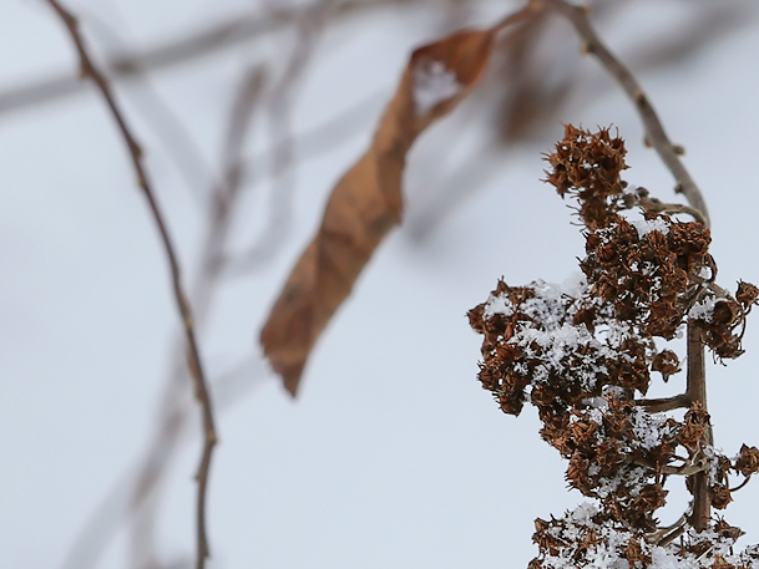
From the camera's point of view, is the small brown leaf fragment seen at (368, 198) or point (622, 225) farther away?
Looking at point (622, 225) and the small brown leaf fragment seen at (368, 198), the one further back is the small brown leaf fragment seen at (368, 198).
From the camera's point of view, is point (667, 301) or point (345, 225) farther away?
Looking at point (345, 225) and point (667, 301), the one further back is point (345, 225).
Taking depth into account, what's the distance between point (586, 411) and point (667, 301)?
Straight-line distance, point (586, 411) to point (667, 301): 0.012 meters.
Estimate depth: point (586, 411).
The distance from the camera to point (586, 411) comes out to 0.210 meters.
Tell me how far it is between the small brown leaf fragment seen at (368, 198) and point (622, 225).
Taking depth into account, the small brown leaf fragment seen at (368, 198) and point (622, 225) are 0.064 meters apart.
